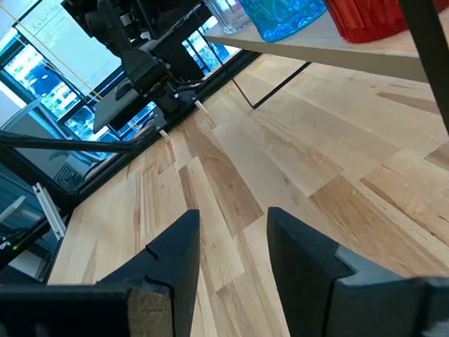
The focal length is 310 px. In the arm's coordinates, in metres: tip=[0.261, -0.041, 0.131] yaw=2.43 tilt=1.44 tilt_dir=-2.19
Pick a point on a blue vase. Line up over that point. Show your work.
Blue vase: pixel (279, 17)
Spot straight below the gripper: below the picture
Gap right in the picture ~ 0.065 m
Gap up in the picture ~ 0.142 m
Picture right, in the arm's axes = (cos(yaw), sin(yaw)) = (cos(2.43), sin(2.43)) = (-0.757, 0.653)
Picture up, in the arm's axes = (-sin(yaw), cos(yaw)) = (-0.653, -0.757)
Move = gap right * picture right + gap up * picture up = 0.065 * (-0.757, 0.653) + 0.142 * (-0.653, -0.757) = (-0.142, -0.065) m
Goal = tip + move = (0.261, -0.041) + (-0.142, -0.065) = (0.119, -0.106) m
Distance to move = sqrt((-0.142)**2 + (-0.065)**2) = 0.156 m
Already lined up (within 0.02 m)? 0.156 >= 0.02, so no
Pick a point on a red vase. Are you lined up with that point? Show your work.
Red vase: pixel (369, 19)
Spot straight below the gripper: below the picture
Gap right in the picture ~ 0.085 m
Gap up in the picture ~ 0.060 m
Picture right, in the arm's axes = (cos(yaw), sin(yaw)) = (cos(2.43), sin(2.43)) = (-0.757, 0.653)
Picture up, in the arm's axes = (-sin(yaw), cos(yaw)) = (-0.653, -0.757)
Move = gap right * picture right + gap up * picture up = 0.085 * (-0.757, 0.653) + 0.060 * (-0.653, -0.757) = (-0.104, 0.010) m
Goal = tip + move = (0.261, -0.041) + (-0.104, 0.010) = (0.157, -0.031) m
Distance to move = sqrt((-0.104)**2 + 0.010**2) = 0.104 m
Lined up (within 0.02 m)? 0.104 >= 0.02, so no
